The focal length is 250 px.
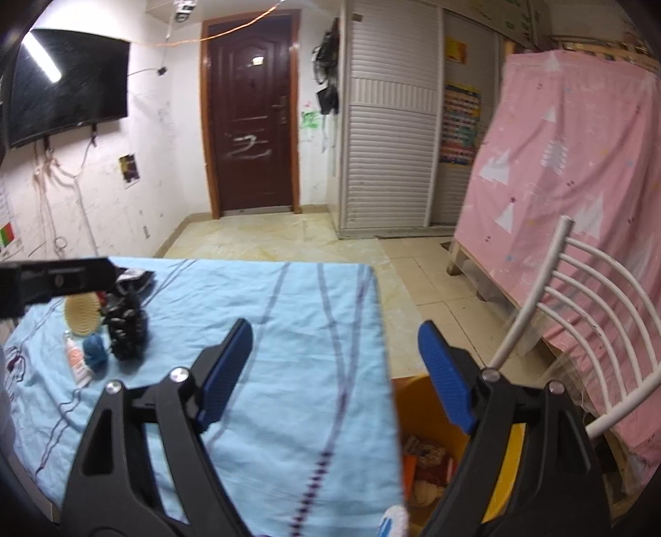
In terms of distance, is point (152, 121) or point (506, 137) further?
point (152, 121)

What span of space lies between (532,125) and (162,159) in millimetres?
2612

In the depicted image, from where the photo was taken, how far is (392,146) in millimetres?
1678

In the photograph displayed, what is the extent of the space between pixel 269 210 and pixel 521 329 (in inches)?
94.48

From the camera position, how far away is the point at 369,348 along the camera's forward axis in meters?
0.221

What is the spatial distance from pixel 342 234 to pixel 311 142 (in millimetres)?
925

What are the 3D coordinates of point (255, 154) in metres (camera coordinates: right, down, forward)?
(-0.745, -0.997, 2.163)

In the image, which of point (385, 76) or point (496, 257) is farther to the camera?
point (385, 76)

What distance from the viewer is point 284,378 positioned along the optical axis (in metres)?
0.192

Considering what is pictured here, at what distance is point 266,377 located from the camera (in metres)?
0.191

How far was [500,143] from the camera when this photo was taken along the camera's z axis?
1081 millimetres

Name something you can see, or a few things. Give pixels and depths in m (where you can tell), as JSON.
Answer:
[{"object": "desk", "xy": [288, 330], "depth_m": 0.235}, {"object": "small white tube", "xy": [76, 359]}, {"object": "yellow bin", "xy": [417, 396], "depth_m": 0.325}, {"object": "small blue ball", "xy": [95, 349]}]

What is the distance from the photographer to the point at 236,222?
2291 millimetres

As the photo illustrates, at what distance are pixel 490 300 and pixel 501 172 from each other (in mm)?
753

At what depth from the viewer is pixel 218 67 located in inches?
64.50

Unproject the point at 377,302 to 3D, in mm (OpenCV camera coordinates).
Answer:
(47, 47, 278)

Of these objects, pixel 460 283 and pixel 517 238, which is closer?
pixel 517 238

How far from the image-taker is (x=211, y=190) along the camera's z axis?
2206 millimetres
